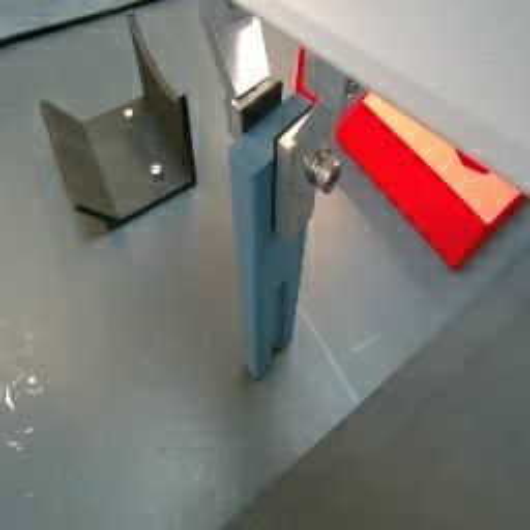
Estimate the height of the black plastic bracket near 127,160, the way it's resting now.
0.062 metres.
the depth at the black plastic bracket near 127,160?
0.320 metres.
